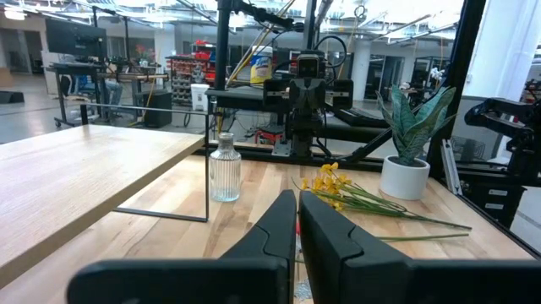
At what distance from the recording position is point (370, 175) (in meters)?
0.765

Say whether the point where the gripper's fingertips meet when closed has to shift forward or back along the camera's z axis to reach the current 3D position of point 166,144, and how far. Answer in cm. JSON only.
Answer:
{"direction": "forward", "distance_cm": 26.5}

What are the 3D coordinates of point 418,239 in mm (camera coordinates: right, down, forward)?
(248, 145, 464)

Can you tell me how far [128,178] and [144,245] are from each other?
0.196 metres

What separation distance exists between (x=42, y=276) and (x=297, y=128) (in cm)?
58.8

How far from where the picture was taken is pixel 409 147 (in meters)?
0.624

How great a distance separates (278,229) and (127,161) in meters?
0.276

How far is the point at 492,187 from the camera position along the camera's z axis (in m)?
0.775

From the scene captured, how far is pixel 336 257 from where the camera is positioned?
6.2cm

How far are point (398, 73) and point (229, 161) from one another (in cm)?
368.6

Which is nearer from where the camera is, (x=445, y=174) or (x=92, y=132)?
(x=92, y=132)

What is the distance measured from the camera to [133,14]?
12.605 ft

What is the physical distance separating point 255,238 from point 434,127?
63.7 cm

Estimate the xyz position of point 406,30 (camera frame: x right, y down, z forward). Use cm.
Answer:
(170.7, -158.9, 347.5)

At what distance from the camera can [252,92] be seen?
1.171m

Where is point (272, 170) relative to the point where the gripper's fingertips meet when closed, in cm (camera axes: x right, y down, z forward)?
(-1.1, 2.3, 63.3)

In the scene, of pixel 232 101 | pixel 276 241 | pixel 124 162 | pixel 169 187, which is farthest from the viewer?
pixel 232 101

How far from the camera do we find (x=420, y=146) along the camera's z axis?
24.42 inches

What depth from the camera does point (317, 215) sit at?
0.081 metres

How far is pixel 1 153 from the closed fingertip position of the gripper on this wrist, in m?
0.349

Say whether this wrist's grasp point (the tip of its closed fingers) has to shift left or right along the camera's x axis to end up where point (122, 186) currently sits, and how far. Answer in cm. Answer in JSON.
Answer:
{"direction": "left", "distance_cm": 14.4}

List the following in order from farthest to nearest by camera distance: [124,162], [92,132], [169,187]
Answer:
[169,187] > [92,132] > [124,162]

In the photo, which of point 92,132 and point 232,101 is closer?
point 92,132

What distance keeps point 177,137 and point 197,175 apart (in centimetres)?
27.7

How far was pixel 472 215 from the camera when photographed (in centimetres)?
57.3

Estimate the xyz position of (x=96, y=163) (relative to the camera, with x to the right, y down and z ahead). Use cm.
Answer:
(-18.6, 0.9, 28.7)
